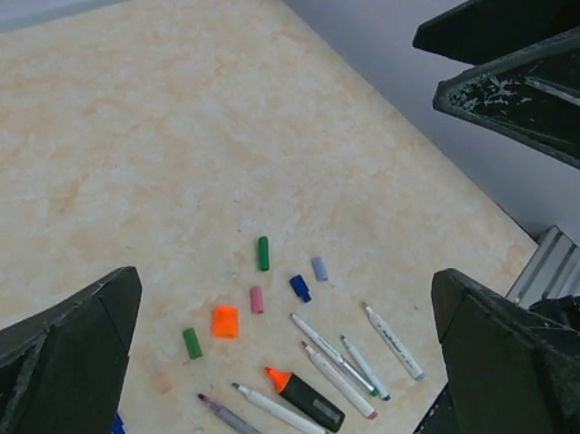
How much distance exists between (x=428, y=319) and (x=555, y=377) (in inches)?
23.24

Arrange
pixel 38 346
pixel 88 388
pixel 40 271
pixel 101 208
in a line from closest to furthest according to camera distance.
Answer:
pixel 38 346 → pixel 88 388 → pixel 40 271 → pixel 101 208

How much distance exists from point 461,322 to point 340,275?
511 millimetres

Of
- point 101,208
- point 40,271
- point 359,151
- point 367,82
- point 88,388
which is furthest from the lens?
point 367,82

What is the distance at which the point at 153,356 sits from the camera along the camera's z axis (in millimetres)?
496

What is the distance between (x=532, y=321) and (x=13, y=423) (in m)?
0.097

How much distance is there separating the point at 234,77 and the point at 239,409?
477mm

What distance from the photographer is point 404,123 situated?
2.773 ft

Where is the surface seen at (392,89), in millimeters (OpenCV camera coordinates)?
(181, -223, 878)

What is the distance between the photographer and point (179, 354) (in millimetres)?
506

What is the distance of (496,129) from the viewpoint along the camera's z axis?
21.1cm

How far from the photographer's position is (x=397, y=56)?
2.858ft

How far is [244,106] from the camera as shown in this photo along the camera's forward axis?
0.728 m

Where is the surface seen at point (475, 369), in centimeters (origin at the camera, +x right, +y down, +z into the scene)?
(4.3, 3.5, 11.5)

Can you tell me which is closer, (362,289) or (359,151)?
(362,289)

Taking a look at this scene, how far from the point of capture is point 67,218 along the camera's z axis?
0.538 meters

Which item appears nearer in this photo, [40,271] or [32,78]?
[40,271]

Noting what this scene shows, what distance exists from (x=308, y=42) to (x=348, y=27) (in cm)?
9.3

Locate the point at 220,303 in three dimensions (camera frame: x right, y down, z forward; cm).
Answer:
(-7.7, 9.5, 55.3)

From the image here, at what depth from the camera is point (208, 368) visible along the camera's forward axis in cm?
51.0

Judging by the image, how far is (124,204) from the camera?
1.876 feet

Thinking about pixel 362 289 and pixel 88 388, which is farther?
pixel 362 289

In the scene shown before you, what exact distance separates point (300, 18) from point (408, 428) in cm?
69.8
